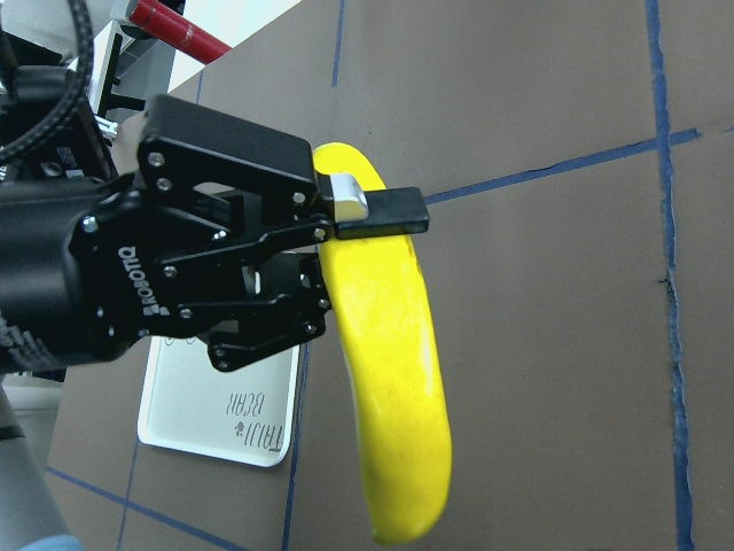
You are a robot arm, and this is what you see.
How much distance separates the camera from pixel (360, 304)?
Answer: 0.214 m
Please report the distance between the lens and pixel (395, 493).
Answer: 0.204 m
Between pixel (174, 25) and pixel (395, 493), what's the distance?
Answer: 1.148 m
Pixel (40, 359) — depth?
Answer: 0.200 m
